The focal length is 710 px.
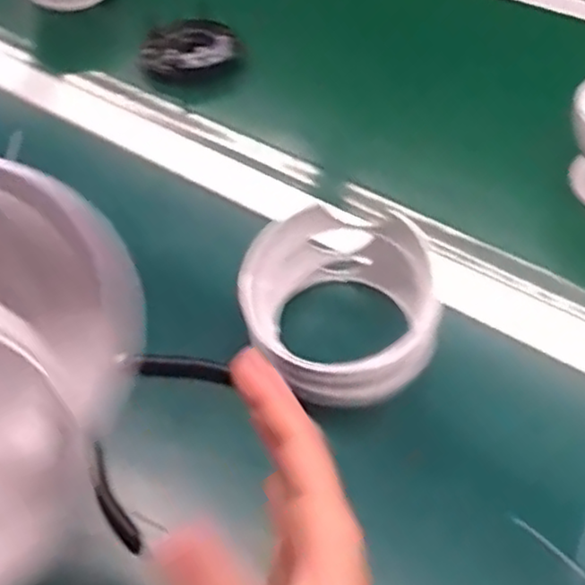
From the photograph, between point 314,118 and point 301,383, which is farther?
point 314,118

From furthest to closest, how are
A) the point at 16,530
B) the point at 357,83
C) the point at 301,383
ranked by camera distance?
the point at 357,83
the point at 301,383
the point at 16,530

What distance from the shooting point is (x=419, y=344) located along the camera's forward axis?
41.5 centimetres

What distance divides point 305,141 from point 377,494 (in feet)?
2.053

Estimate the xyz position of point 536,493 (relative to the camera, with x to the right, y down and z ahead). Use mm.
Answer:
(139, 113, 413)

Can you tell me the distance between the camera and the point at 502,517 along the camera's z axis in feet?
1.332

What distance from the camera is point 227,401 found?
46.7 centimetres

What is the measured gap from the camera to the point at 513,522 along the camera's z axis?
1.322 feet

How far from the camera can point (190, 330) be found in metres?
0.608

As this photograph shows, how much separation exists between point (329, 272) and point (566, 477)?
197 millimetres

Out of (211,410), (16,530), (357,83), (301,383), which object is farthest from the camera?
(357,83)

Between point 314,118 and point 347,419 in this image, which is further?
point 314,118

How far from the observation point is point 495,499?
0.412 metres

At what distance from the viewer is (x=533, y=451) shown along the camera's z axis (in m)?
0.427

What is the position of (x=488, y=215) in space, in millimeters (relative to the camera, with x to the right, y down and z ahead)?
(273, -108, 976)

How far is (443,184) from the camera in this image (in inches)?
38.33

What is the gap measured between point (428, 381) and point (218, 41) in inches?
16.00

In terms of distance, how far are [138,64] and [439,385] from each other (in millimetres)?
442

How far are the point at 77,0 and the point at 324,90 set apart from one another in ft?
1.074

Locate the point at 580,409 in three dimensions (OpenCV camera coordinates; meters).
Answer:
(0.178, 0.072, 0.444)

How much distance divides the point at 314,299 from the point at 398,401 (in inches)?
3.98

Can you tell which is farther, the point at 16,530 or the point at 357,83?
the point at 357,83

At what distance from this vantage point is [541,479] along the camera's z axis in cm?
41.8
